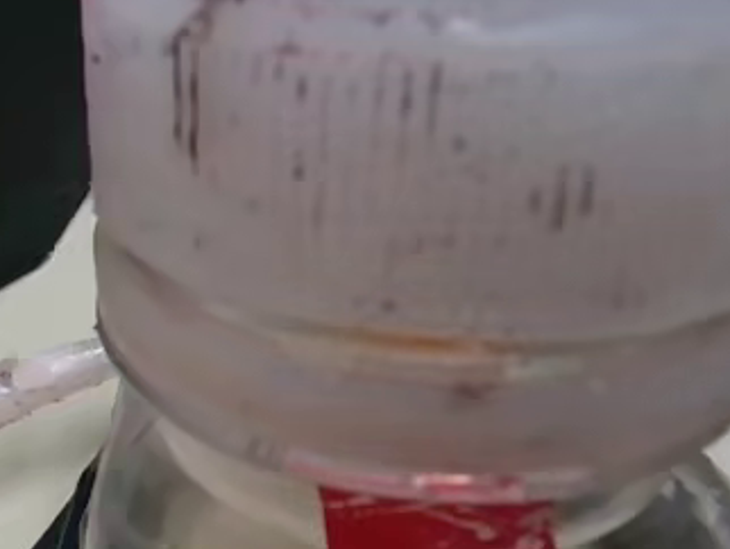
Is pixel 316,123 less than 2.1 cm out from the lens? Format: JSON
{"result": false}
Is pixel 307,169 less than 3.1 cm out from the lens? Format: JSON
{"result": false}
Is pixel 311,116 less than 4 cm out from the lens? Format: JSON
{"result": false}
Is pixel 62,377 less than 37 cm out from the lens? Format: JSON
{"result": true}
